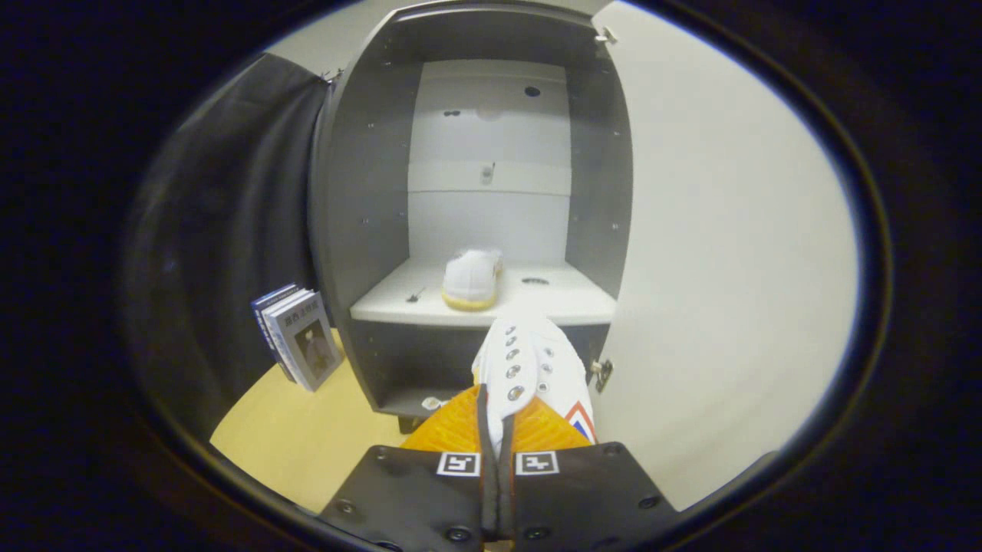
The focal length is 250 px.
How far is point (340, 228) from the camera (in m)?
0.246
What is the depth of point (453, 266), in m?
0.265
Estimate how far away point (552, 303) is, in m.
0.305
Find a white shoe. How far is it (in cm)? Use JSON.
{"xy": [472, 273], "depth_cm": 25.8}
